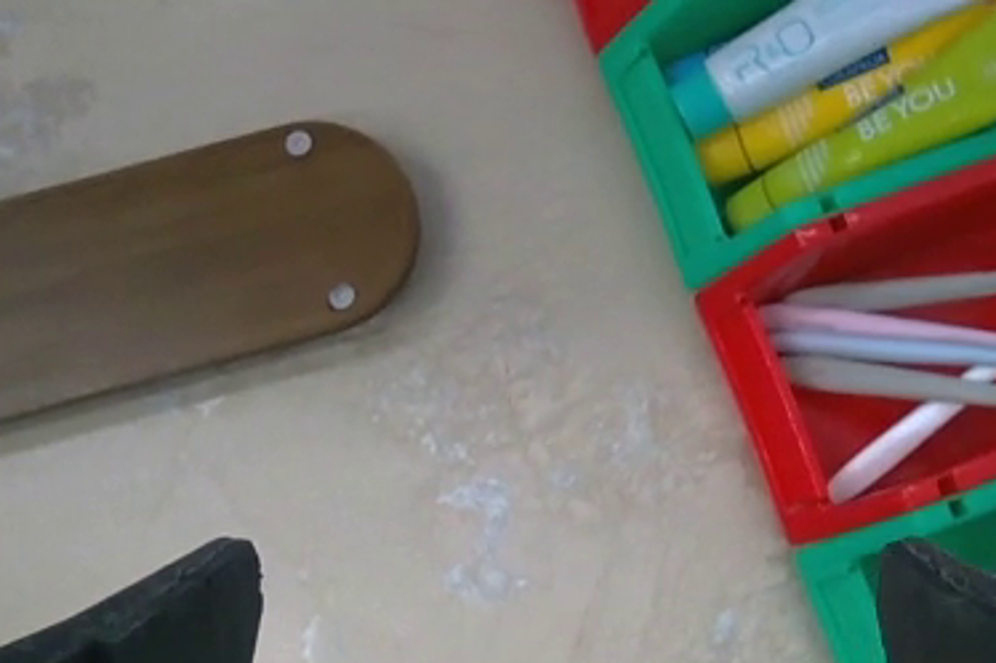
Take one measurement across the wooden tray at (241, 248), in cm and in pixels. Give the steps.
Real size ~ 9.8 cm
Opposite edges: (58, 188), (112, 388)
Size in pixels = sqrt((112 - 58)**2 + (388 - 188)**2) = 207 px
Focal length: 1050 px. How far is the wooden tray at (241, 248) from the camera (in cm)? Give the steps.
Depth = focal length * real size / size in pixels = 1050 * 9.8 / 207 = 49.7 cm
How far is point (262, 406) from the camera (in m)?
0.49
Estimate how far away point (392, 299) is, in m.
0.48
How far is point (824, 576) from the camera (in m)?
0.44
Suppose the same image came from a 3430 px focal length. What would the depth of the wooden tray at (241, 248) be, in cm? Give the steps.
Depth = focal length * real size / size in pixels = 3430 * 9.8 / 207 = 162.4 cm
